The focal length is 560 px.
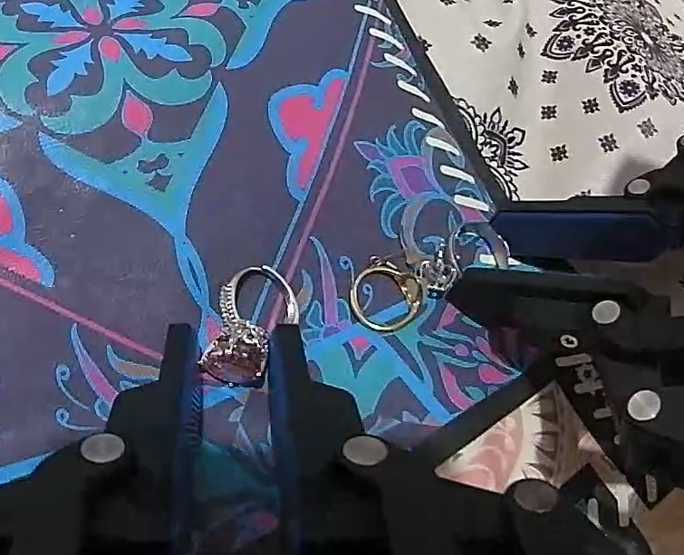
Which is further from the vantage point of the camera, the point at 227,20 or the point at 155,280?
the point at 227,20

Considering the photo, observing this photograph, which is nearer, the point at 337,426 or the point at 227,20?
the point at 337,426

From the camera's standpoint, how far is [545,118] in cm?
18.9

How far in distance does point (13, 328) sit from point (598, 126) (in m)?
0.191

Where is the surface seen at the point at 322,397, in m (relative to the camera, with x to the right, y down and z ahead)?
(-0.003, 0.022, 0.099)

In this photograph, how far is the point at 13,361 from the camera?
0.105m

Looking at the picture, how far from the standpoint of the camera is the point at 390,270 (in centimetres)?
15.3

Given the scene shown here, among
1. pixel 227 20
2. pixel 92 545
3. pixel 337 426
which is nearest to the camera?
pixel 92 545

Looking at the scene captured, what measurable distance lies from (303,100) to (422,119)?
0.043m

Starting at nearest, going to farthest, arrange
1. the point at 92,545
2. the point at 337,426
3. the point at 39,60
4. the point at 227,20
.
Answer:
the point at 92,545
the point at 337,426
the point at 39,60
the point at 227,20

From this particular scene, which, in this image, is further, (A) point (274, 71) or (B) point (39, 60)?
(A) point (274, 71)

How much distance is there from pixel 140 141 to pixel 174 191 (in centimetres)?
1.5

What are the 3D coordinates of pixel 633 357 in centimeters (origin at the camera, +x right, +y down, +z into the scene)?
(6.4, 1.9, 10.9)

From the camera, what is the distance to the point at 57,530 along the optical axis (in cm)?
6.1

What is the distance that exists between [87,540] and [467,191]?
147mm

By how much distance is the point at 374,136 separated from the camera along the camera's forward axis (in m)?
0.161

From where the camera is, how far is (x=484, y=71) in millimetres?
185

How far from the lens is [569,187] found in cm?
17.7

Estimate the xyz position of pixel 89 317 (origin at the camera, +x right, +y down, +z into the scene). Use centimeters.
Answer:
(-5.6, 1.0, 11.6)

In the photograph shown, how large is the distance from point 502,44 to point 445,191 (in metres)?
0.067

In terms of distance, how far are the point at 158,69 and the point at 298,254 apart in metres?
0.061

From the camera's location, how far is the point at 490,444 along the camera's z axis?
131 millimetres

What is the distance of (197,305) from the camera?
0.422 feet
